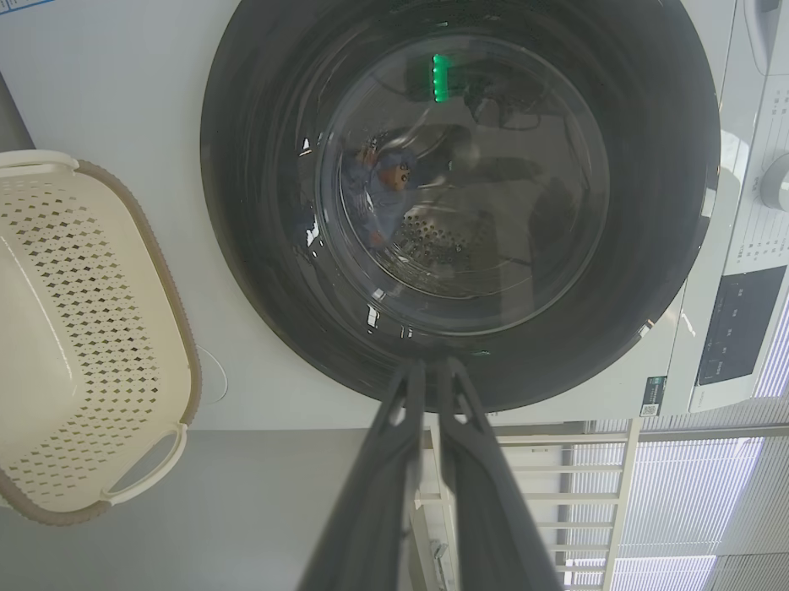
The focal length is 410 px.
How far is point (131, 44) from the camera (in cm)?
36.2
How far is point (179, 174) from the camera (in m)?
0.419
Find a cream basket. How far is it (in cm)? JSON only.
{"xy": [49, 372], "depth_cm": 44.8}
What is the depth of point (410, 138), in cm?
42.0
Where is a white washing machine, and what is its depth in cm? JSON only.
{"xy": [439, 178], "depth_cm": 44.3}
